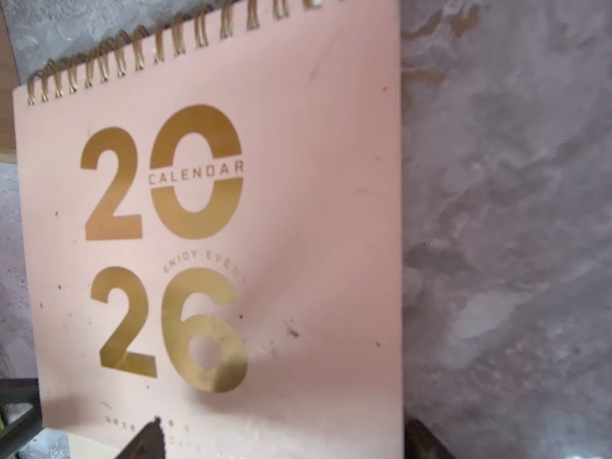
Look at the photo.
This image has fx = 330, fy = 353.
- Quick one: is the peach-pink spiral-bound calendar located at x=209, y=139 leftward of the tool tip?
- Yep.
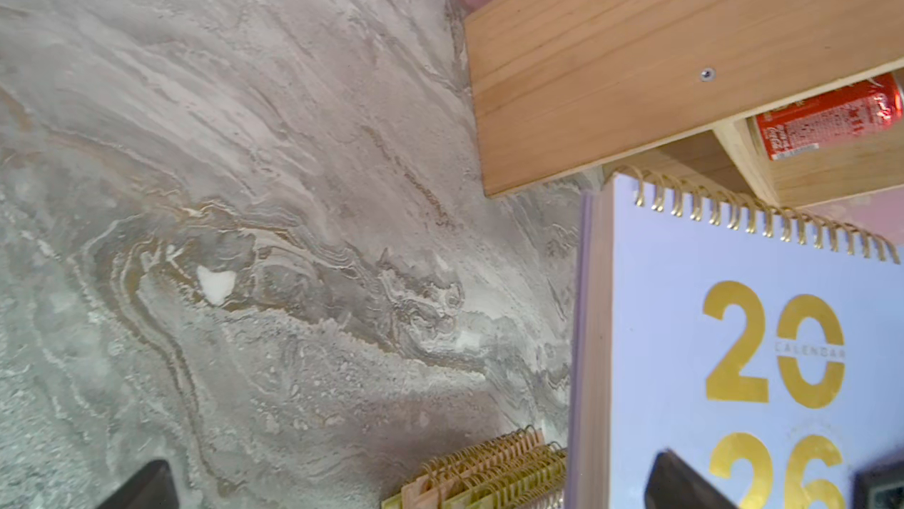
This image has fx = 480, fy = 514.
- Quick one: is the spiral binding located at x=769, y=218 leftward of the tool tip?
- Nope.
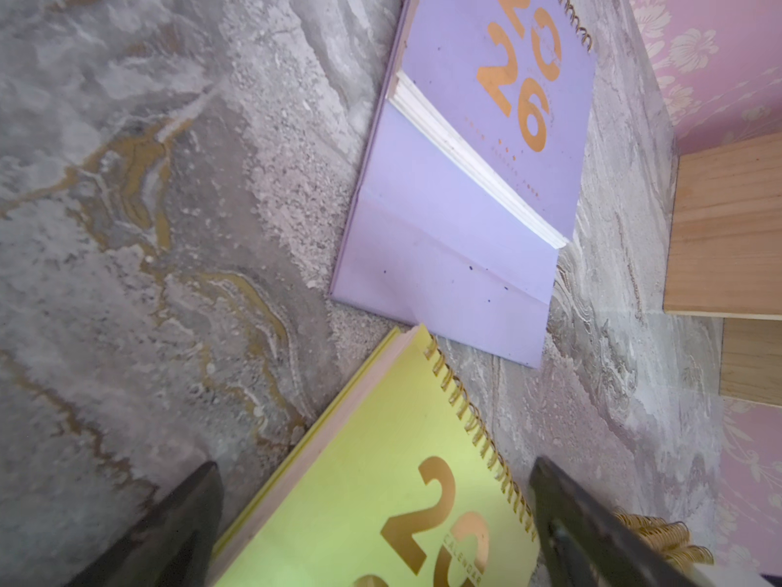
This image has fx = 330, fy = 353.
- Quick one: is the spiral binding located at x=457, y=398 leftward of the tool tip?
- Nope.
